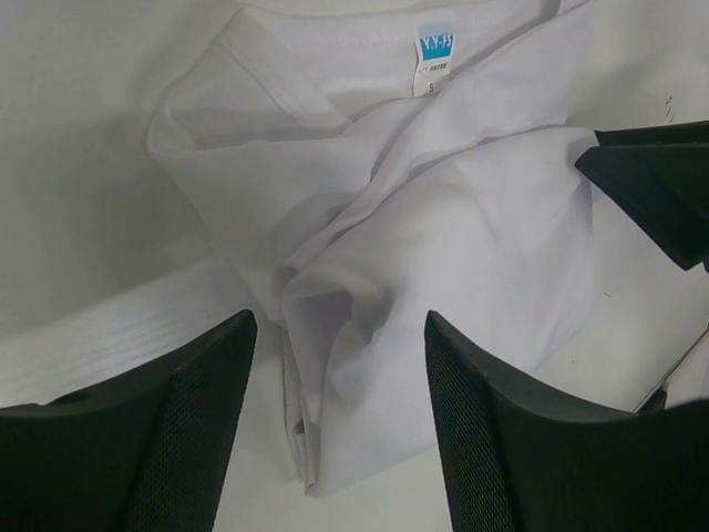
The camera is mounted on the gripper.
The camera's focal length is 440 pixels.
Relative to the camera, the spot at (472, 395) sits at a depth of 91 mm.
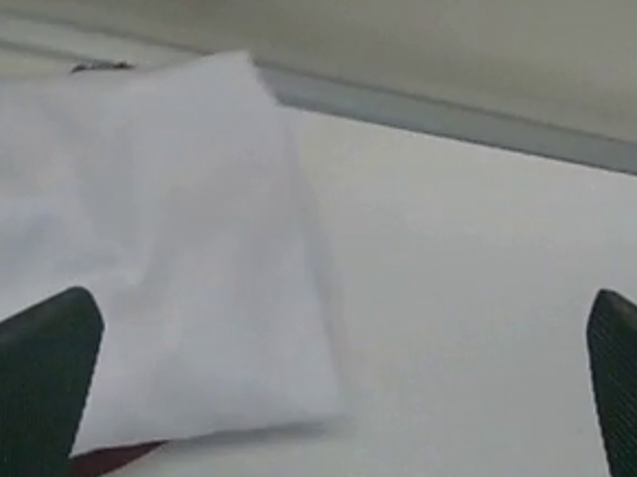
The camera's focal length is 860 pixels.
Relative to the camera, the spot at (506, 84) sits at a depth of 636 mm.
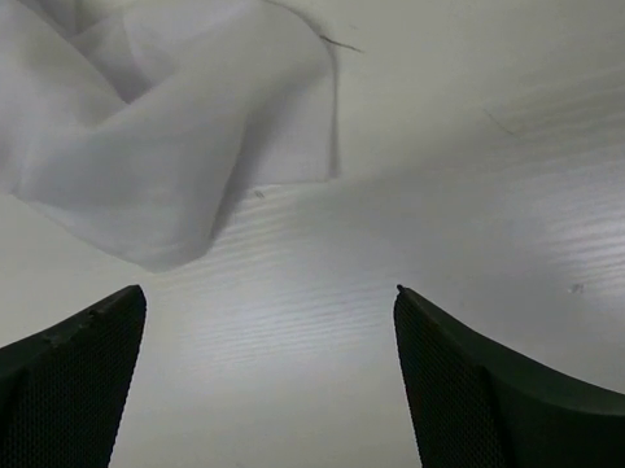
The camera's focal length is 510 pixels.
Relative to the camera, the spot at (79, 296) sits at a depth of 258 mm.
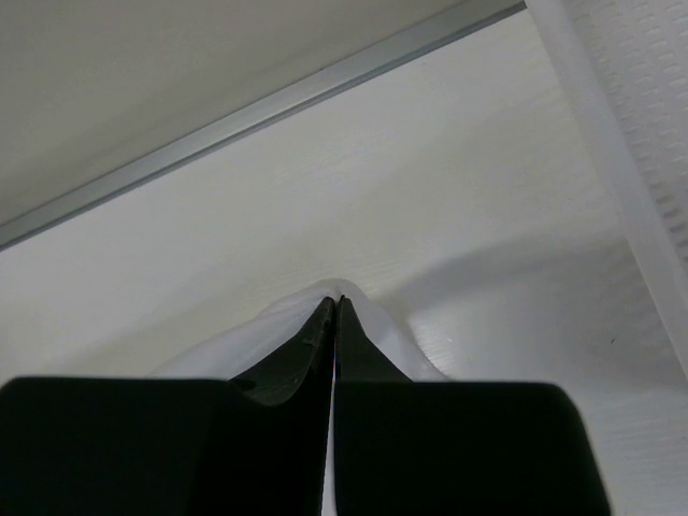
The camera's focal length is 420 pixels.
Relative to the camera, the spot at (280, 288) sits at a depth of 336 mm.
